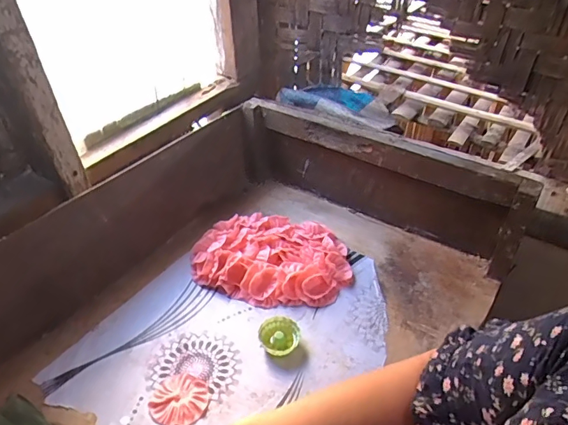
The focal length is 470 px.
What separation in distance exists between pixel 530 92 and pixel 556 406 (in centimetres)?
67.4

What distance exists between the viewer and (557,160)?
81.2cm

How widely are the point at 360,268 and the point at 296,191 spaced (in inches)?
9.51

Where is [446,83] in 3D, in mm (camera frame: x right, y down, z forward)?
(366, -292, 1050)

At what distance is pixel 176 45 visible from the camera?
1.066m

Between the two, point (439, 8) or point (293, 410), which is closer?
point (293, 410)

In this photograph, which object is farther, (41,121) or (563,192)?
(563,192)

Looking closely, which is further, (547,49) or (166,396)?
(547,49)

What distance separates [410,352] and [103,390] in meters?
0.439

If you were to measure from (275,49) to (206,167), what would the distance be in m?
0.335

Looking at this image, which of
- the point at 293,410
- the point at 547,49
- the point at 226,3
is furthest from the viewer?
the point at 226,3

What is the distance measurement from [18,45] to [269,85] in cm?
58.9

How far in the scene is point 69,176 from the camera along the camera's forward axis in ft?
2.431

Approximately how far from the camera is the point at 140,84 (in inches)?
46.64

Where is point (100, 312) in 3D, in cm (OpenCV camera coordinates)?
(-30.1, 16.4, 76.4)

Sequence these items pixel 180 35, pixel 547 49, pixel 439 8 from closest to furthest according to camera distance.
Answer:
pixel 547 49 → pixel 439 8 → pixel 180 35

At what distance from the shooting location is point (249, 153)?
0.977 metres

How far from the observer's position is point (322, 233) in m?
0.837

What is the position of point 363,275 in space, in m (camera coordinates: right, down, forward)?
(0.136, 0.108, 0.801)

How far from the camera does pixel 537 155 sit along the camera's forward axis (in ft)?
2.879

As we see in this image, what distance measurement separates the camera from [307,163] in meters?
0.936

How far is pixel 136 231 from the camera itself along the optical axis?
2.597 ft

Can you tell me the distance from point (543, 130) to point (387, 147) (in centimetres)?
27.2
